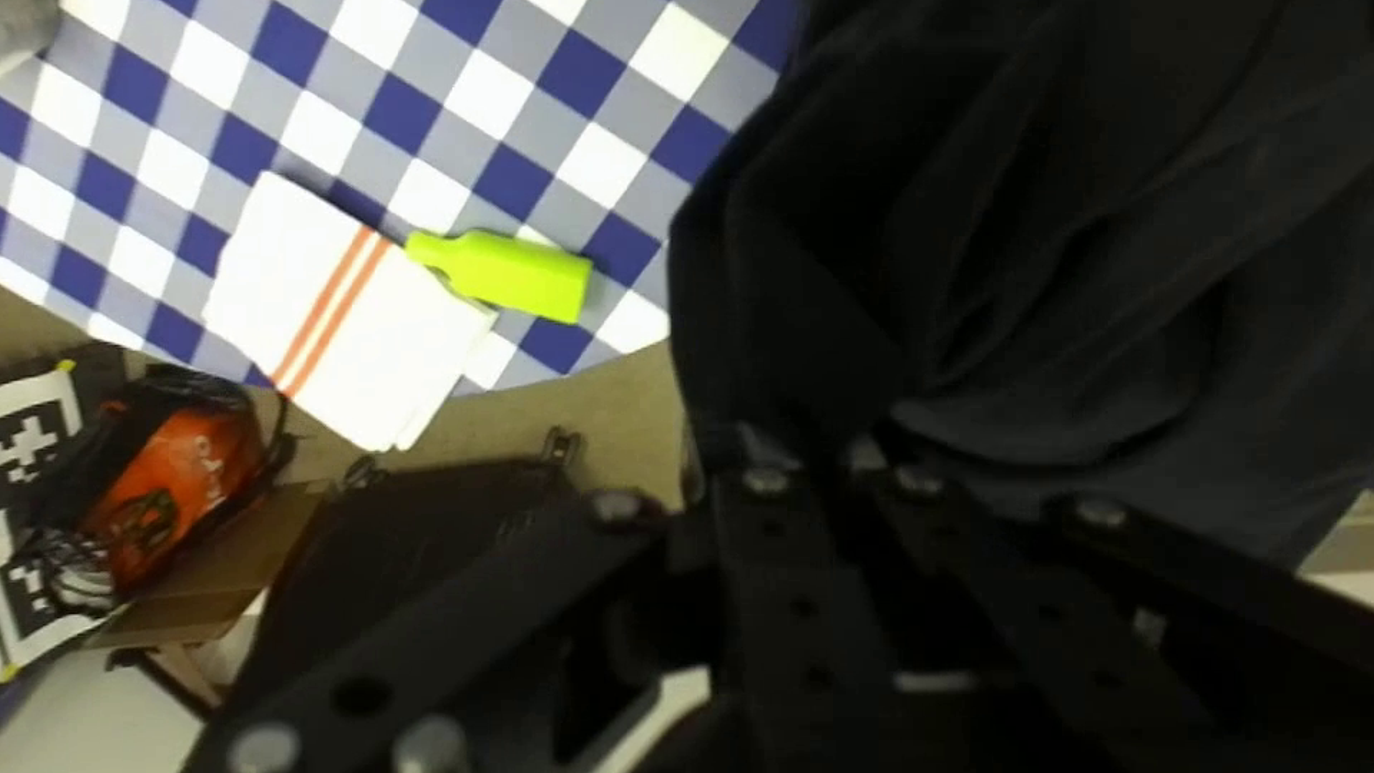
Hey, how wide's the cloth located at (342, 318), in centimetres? approximately 18.2 cm
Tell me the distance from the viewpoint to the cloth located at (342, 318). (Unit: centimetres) approximately 71.1 cm
